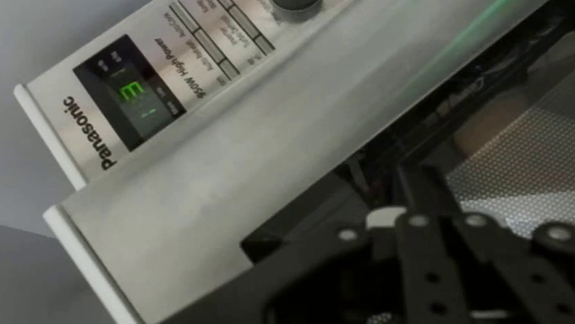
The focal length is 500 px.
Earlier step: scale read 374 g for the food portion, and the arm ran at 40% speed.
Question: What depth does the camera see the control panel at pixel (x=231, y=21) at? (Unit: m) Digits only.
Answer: 0.254

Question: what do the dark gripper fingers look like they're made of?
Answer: They look like black plastic or coated metal, held with round fasteners.

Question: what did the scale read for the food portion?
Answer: The scale read 374 g.

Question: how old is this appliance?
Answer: Can't tell its age from a photo.

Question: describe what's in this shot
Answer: A tilted close-up of a Panasonic appliance that looks like a microwave, with a lit green display, labelled buttons and a knob, and a black gripper in front of the dark opening at lower right.

